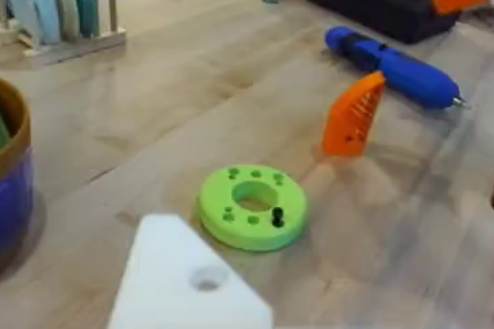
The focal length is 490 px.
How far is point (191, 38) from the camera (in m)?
0.673
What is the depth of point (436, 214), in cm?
45.1
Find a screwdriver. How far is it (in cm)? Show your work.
Position in the image: (417, 80)
Endpoints: (325, 35), (466, 105)
Span in pixels = sqrt((466 - 325)^2 + (105 - 35)^2) = 157 px
True span ≈ 21.1 cm
Depth = focal length * true span / span in pixels = 490 * 21.1 / 157 = 65.9 cm
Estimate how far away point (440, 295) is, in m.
0.373
